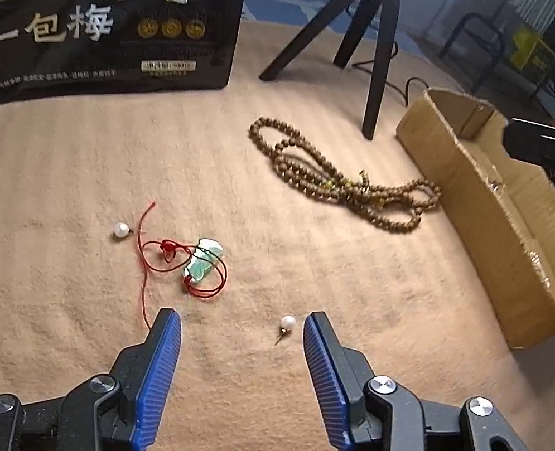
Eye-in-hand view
Seen from the camera, the spot at pixel (447, 341) lies at a depth of 224 millimeters.
Seen from the camera, the spot at pixel (112, 98) lies at a depth of 251 millimeters.
Seen from the camera, the spot at pixel (245, 364) lies at a depth of 174 millimeters.
Seen from the camera, the spot at pixel (458, 6) lies at a depth of 1626 millimeters.
Seen from the camera, the spot at pixel (0, 198) lies at a depth of 171 millimeters.
Seen from the camera, the spot at pixel (49, 284) lies at a depth of 159 millimeters.
Judging by eye, the spot at pixel (354, 149) is 310 millimeters from the camera.
